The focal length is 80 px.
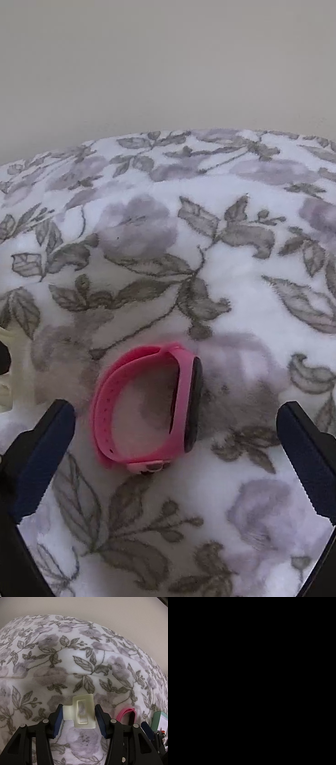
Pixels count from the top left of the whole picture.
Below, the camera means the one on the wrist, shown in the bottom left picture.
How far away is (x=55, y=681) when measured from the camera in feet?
0.49

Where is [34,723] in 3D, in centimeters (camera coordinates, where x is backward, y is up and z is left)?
(-11.3, -7.8, 9.2)

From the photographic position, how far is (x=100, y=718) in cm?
8.3

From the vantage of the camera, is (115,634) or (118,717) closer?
(118,717)

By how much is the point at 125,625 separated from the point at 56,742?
1.408 feet

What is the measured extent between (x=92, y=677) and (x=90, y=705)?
0.07 meters

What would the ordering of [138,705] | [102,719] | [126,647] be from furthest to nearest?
[126,647] → [138,705] → [102,719]

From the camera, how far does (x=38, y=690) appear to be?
0.452ft

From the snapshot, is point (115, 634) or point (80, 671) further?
point (115, 634)

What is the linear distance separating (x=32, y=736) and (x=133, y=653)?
1.112 feet

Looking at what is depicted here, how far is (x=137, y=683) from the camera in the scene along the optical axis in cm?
18.9

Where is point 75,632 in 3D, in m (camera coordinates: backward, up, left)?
(-0.220, 0.157, 0.023)

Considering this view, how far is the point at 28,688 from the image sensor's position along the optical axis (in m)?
0.13

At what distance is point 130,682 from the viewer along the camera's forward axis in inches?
7.27

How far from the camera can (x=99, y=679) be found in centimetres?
16.8

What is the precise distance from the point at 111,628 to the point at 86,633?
0.13 meters

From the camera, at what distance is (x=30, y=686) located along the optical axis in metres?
0.14
